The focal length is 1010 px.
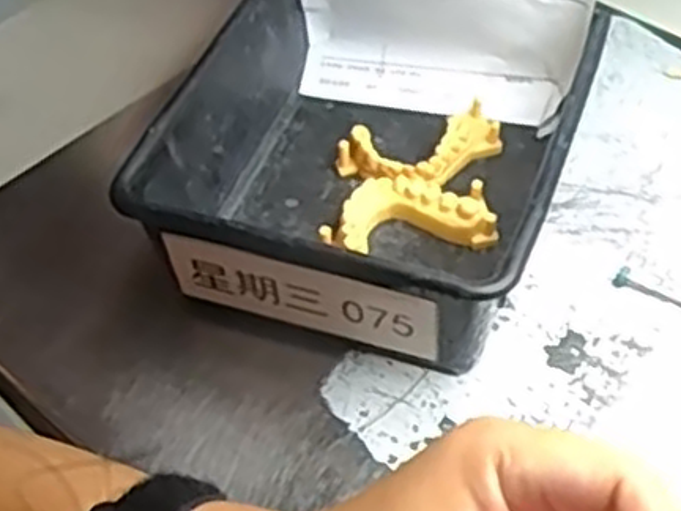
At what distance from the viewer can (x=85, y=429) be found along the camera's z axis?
0.398 metres

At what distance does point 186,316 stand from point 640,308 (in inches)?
7.56

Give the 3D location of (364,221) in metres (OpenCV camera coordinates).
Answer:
(0.011, -0.015, 0.443)

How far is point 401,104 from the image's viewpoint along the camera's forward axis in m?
0.520

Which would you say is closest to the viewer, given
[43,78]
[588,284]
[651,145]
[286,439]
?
[286,439]

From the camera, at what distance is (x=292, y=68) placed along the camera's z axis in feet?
1.687

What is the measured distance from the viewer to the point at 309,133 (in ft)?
1.639

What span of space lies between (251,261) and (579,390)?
13.9cm

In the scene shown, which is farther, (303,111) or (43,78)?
(43,78)

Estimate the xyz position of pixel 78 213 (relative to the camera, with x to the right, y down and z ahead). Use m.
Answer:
(-0.121, -0.019, 0.467)

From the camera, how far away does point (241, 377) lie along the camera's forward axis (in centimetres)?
41.1

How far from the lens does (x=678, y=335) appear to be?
1.347 ft

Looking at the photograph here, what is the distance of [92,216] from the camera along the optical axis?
18.29 inches

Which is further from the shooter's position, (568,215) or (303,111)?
(303,111)

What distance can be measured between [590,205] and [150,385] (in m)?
0.212

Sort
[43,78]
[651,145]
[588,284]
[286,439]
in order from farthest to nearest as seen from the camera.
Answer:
[43,78] → [651,145] → [588,284] → [286,439]

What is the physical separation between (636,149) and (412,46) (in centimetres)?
12.3

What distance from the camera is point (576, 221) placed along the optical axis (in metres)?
0.455

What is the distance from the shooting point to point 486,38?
0.492 metres

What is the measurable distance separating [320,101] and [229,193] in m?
0.082

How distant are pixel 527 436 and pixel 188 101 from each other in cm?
23.0

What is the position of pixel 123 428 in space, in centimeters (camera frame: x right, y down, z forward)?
(-8.4, 6.7, 39.3)

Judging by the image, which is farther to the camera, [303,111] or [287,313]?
[303,111]
